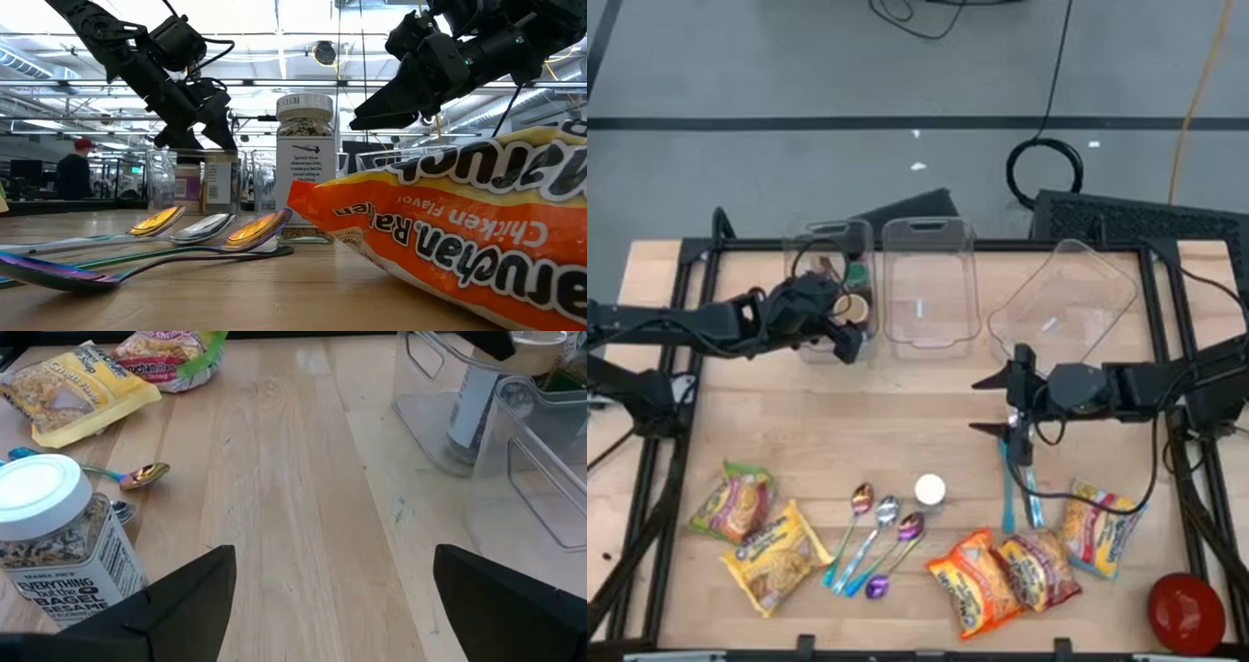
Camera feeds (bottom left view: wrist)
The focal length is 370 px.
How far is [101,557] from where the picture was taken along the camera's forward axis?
0.183 metres

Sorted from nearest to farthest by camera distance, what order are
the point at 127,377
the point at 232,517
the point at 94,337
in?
the point at 232,517, the point at 127,377, the point at 94,337

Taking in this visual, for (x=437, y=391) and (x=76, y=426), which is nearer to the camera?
(x=437, y=391)

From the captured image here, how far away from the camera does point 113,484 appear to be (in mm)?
315

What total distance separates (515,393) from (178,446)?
0.954ft

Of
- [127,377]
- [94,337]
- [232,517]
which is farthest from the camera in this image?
[94,337]

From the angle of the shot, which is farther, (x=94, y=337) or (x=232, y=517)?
(x=94, y=337)

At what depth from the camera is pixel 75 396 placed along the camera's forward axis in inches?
13.57

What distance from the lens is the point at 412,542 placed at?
0.270m

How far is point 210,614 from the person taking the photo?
85 mm

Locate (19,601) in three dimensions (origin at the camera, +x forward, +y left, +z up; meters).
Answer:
(0.237, 0.179, -0.069)

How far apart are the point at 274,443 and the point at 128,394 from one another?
0.153m

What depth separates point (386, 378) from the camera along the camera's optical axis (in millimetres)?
450

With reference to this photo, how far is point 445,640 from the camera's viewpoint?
0.715 feet

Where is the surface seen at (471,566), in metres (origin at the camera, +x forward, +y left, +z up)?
(0.087, -0.043, -0.017)

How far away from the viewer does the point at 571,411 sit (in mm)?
276

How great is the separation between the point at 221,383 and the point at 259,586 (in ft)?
0.947

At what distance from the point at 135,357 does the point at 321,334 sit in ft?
0.904

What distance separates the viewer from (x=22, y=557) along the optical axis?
0.163 metres

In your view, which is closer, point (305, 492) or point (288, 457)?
point (305, 492)

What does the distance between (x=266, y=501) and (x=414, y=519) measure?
119 millimetres

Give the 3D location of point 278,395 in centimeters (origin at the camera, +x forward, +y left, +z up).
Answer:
(42.2, 1.8, 11.7)

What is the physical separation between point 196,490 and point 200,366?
0.178 metres
